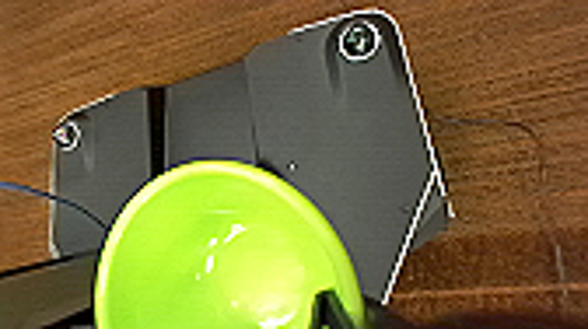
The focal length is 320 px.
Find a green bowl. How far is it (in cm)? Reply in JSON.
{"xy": [222, 253], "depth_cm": 16.5}
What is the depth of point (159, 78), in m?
0.776
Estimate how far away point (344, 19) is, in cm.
44.4
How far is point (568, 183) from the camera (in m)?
0.538
